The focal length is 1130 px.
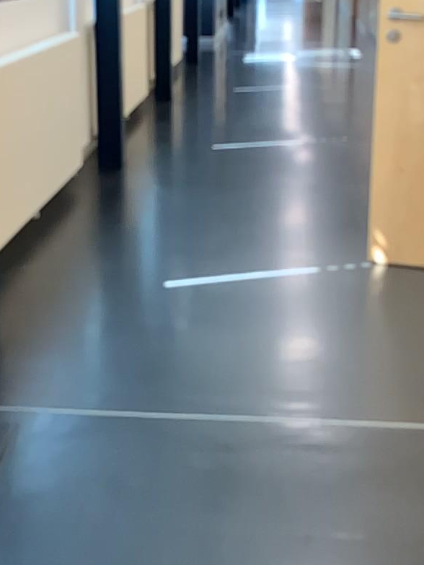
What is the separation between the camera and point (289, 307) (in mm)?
4219

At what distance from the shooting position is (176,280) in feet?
14.8

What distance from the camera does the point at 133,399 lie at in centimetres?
341

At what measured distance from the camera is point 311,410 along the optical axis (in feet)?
11.0

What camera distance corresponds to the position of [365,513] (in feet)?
9.19

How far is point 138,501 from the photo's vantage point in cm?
284
